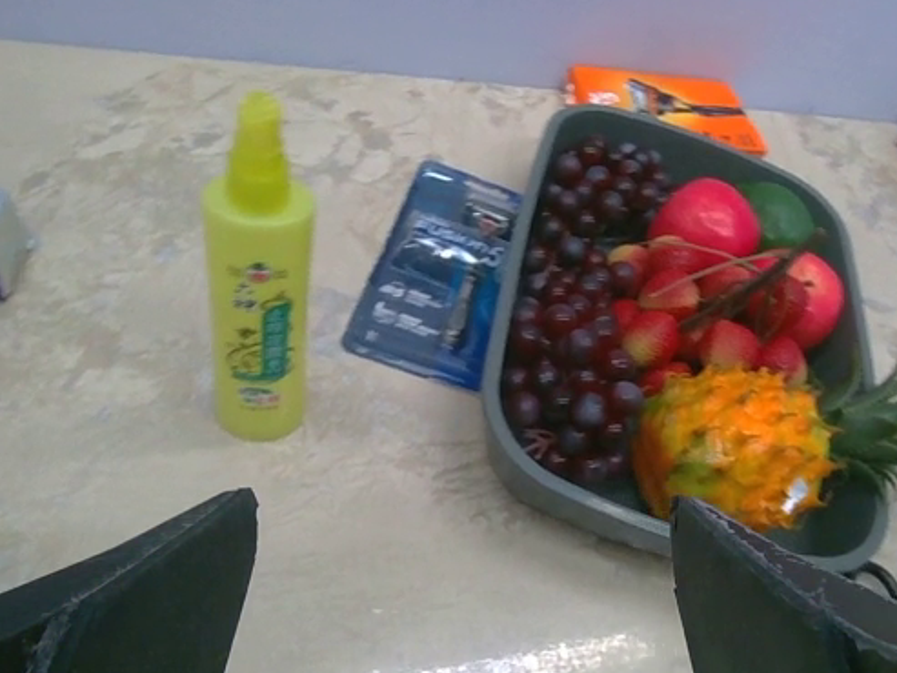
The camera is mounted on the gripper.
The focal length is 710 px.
(1) Should a hand pushing the yellow bottle at pixel [259, 210] toward the gripper rest on its left side, camera's view?
Solution: yes
(2) Where would you grab the dark fruit bowl at pixel [837, 537], its right or left side, to pull it in toward the middle of the image?
Solution: left
